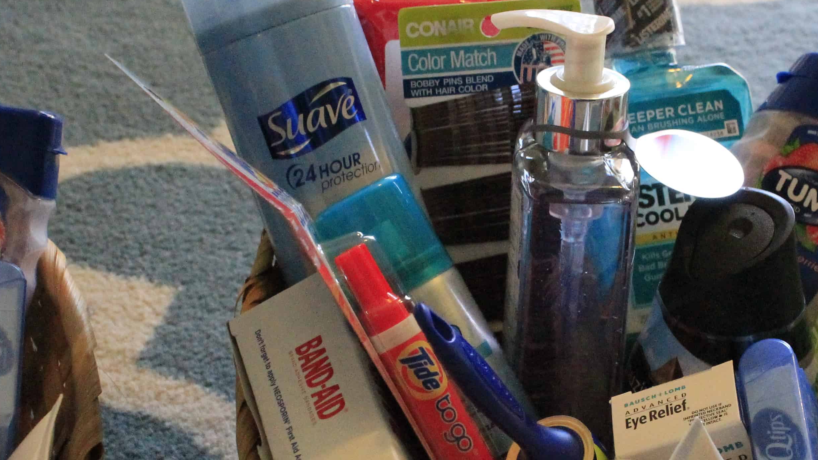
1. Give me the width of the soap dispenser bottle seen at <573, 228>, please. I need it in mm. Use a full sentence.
Side to side, the width of the soap dispenser bottle seen at <573, 228> is about 51 millimeters.
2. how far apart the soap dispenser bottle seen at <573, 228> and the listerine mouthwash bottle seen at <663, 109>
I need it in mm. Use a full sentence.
The direct distance between the soap dispenser bottle seen at <573, 228> and the listerine mouthwash bottle seen at <663, 109> works out to 110 millimeters.
